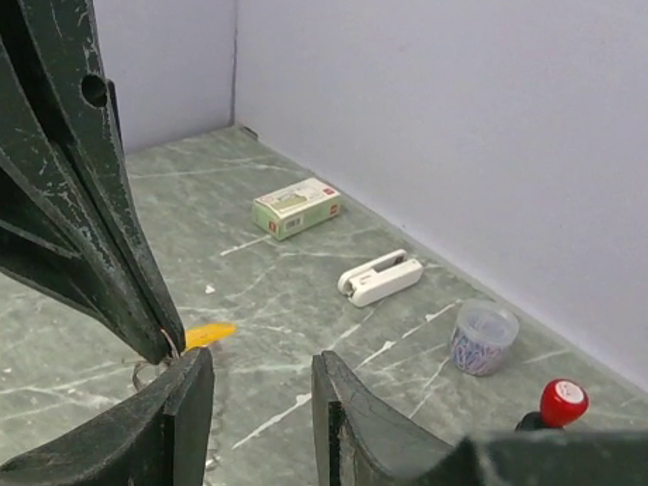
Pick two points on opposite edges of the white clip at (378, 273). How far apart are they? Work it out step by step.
Actual span ≈ 4.3 cm
Opposite edges: (373, 261), (387, 295)
Span in the image = √((387 − 373)² + (295 − 261)²) = 37 px
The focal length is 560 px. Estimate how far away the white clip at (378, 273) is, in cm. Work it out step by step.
Depth = focal length × actual span ÷ span in the image = 560 × 4.3 ÷ 37 = 65.1 cm
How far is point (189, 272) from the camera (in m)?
0.648
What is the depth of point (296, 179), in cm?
83.2
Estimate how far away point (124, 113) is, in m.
0.833
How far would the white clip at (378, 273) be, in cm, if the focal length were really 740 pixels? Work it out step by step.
Depth = focal length × actual span ÷ span in the image = 740 × 4.3 ÷ 37 = 86.0 cm
